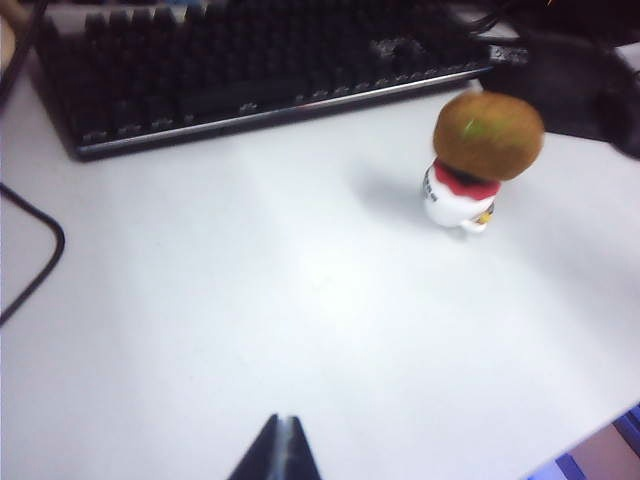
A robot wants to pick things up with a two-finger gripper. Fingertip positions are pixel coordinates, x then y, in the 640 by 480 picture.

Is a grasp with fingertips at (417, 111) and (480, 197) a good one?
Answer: No

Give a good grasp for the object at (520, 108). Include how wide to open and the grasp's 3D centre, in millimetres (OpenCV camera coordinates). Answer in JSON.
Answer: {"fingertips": [[434, 113], [519, 186]], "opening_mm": 82, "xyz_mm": [99, -64, 308]}

